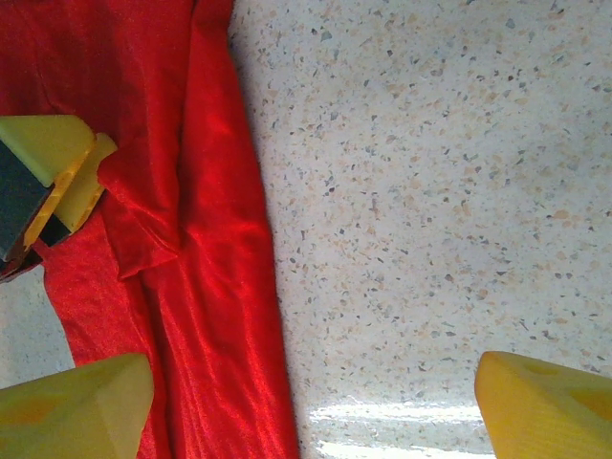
[INFO] pixel (338, 184) camera range (mm): 175
[INFO] closer one (pixel (89, 358), pixel (103, 92)): pixel (103, 92)
[INFO] est. distance pixel (103, 92) to pixel (191, 212) (mm): 112
[INFO] deeper of pixel (191, 212) and pixel (77, 106): pixel (77, 106)
